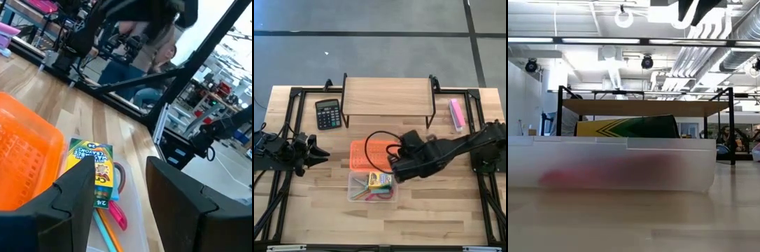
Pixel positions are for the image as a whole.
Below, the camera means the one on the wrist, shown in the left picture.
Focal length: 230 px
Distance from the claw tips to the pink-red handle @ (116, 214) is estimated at 26 cm.
